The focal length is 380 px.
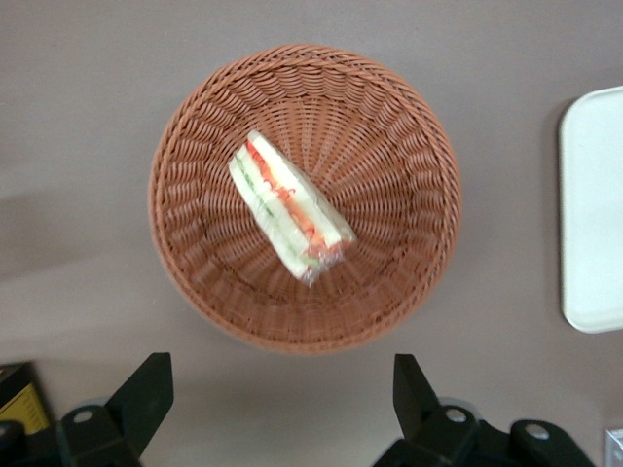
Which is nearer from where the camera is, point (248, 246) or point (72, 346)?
point (248, 246)

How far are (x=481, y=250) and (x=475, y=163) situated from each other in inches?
3.80

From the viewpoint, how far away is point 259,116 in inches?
14.55

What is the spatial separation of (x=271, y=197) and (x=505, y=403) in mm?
399

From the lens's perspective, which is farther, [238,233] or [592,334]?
[592,334]

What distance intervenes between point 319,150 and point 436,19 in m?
0.166

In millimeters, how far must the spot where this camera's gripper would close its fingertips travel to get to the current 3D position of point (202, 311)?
241

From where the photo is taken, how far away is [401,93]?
12.57 inches

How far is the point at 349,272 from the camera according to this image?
0.412 m

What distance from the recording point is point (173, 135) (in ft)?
1.093

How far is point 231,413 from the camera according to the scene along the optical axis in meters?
0.477

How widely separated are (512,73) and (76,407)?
63.3 cm

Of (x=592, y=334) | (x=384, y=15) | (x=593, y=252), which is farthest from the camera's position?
(x=592, y=334)

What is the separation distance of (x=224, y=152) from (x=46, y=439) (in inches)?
12.26

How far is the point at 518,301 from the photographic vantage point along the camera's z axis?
435mm

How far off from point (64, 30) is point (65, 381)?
398 millimetres

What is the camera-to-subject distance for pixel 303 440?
488 mm

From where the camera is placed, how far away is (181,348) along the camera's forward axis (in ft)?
1.486

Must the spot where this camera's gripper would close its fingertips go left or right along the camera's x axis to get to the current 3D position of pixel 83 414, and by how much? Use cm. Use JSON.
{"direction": "left", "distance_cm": 5.2}

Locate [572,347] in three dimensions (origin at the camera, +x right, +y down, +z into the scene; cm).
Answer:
(31.1, 13.1, 45.1)

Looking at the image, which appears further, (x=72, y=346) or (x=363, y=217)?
(x=72, y=346)

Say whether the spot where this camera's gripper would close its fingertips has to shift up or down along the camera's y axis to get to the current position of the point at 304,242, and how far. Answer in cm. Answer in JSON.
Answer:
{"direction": "up", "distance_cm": 4.9}

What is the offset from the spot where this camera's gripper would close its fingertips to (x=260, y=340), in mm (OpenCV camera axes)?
(-43, 52, 224)

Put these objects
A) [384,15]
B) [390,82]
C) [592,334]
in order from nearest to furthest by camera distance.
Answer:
[390,82] → [384,15] → [592,334]

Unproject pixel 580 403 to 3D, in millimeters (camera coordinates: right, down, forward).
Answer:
(334, 207, 471)

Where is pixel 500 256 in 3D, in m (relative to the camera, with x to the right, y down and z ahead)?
(0.209, 0.020, 0.421)

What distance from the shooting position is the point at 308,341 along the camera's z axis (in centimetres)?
39.4
